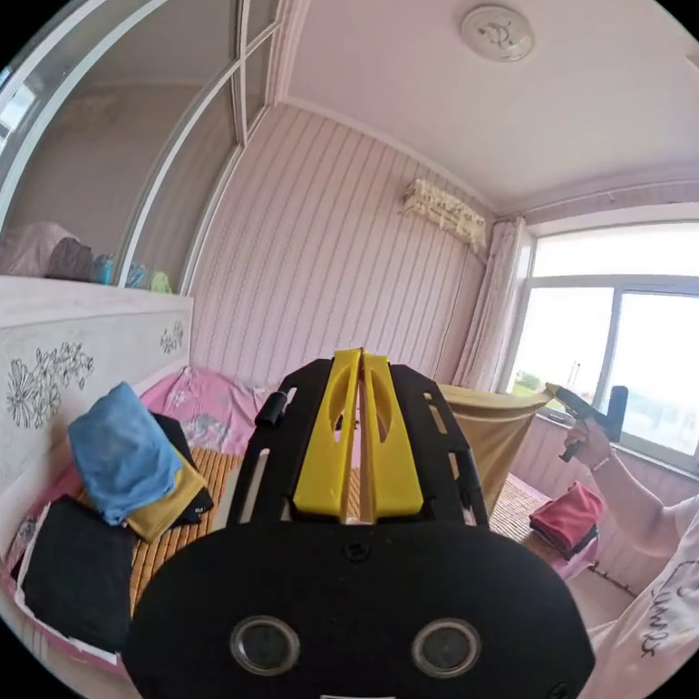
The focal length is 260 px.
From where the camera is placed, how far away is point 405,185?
2.705 m

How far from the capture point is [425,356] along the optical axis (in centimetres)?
310.4

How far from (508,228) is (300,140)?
114.95 inches

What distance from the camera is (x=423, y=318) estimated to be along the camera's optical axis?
3028 mm

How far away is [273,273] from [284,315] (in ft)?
1.463

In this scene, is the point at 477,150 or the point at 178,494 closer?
the point at 178,494

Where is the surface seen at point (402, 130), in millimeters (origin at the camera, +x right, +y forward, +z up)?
(576, 2288, 2559)

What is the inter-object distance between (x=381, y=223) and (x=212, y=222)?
5.956 feet

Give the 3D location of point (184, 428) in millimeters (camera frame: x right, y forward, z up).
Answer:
(-946, 1255, -443)

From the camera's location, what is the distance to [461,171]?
2.710m

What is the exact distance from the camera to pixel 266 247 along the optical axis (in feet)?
7.855

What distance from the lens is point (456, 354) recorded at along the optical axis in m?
3.250

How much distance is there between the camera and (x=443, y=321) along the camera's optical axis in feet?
10.230

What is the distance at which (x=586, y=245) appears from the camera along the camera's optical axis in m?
2.184

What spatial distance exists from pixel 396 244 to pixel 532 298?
2003 millimetres

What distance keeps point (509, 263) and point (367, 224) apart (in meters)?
1.923

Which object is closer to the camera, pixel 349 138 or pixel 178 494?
pixel 178 494

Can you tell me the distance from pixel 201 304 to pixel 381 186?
2355mm

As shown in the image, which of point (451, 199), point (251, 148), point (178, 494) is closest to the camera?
point (178, 494)

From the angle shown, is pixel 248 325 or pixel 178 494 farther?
pixel 248 325

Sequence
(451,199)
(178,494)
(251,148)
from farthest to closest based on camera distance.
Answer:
(451,199)
(251,148)
(178,494)

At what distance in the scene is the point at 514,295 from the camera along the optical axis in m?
2.892

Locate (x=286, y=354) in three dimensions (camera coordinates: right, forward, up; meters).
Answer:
(-0.660, 2.617, -0.047)
